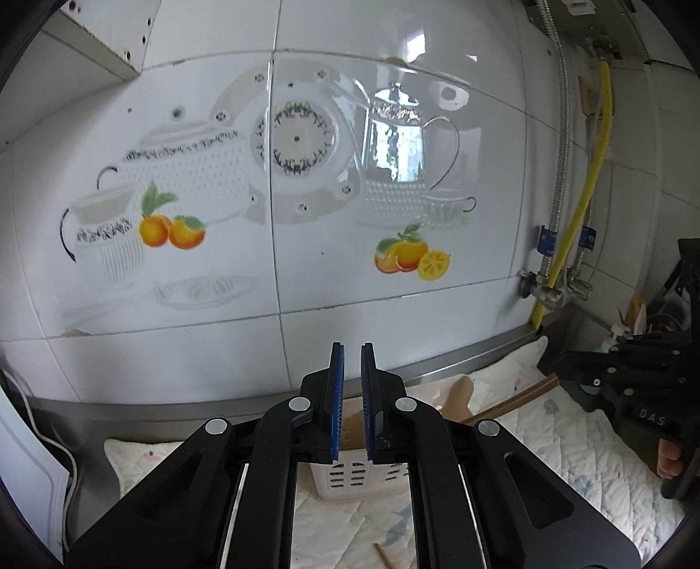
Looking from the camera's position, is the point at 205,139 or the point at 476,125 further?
the point at 476,125

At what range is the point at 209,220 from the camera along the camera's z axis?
0.663 feet

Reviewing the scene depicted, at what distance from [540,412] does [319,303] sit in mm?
440

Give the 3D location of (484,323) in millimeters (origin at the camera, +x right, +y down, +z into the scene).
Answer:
(206, 63, 384)

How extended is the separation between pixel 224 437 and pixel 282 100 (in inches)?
9.13

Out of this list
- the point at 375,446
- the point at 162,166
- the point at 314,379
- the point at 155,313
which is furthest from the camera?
the point at 155,313

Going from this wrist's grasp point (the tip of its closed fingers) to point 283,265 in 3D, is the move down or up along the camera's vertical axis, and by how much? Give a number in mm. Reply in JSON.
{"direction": "up", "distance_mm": 51}

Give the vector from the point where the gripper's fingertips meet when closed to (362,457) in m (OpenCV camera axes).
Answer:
(0.009, 0.123, 0.078)

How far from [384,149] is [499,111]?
18.0 cm

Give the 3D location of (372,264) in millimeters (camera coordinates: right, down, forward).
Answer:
(20, -19, 274)

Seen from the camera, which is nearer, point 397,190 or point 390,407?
point 390,407

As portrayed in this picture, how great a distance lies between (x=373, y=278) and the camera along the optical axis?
281mm

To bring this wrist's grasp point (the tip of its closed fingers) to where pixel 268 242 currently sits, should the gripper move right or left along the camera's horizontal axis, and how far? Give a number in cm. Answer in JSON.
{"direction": "left", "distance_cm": 7.4}

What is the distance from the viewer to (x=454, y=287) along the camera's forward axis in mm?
330

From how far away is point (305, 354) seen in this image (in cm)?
29.0

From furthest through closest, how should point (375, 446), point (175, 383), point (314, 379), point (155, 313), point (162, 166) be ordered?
point (175, 383) > point (155, 313) > point (162, 166) > point (314, 379) > point (375, 446)

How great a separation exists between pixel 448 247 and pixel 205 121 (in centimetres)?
28.1

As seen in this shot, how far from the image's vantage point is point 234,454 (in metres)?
0.06

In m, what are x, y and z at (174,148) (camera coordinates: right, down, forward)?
(-0.147, -0.111, 0.166)

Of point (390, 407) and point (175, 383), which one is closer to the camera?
point (390, 407)

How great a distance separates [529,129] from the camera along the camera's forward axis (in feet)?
0.90

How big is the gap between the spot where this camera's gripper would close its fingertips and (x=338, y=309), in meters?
0.15

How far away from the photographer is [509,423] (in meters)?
0.35

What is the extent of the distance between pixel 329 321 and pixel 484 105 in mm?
313

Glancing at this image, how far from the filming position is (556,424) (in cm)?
32.5

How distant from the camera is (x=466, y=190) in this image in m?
0.28

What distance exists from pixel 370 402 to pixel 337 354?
0.104ft
